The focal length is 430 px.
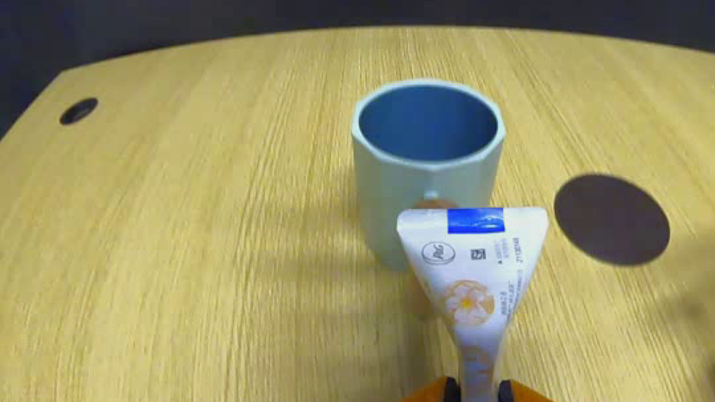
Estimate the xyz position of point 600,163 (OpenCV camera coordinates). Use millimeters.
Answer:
(202, -37, 313)

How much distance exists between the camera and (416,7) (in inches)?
19.00

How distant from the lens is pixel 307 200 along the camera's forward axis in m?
0.312

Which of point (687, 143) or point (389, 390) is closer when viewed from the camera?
point (389, 390)

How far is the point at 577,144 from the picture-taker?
0.331m

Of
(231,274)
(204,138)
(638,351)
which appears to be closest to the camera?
(638,351)

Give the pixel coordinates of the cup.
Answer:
(427, 164)

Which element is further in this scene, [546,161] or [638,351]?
[546,161]

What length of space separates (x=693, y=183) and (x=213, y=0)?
594 mm

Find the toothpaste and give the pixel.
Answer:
(473, 283)

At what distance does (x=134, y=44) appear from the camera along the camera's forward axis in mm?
524

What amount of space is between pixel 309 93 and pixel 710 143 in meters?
0.425

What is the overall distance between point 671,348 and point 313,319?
0.226 meters

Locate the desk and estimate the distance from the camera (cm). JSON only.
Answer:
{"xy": [148, 290], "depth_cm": 27.1}

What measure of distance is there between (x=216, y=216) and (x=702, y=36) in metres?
0.699

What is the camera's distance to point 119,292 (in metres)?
0.271

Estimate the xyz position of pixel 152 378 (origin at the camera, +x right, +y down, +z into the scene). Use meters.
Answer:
(-0.137, 0.122, 0.224)

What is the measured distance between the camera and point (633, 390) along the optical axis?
0.597 ft

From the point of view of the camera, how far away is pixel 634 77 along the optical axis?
41.2 cm

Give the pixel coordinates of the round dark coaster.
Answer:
[612, 220]

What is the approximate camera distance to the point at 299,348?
23.3 cm
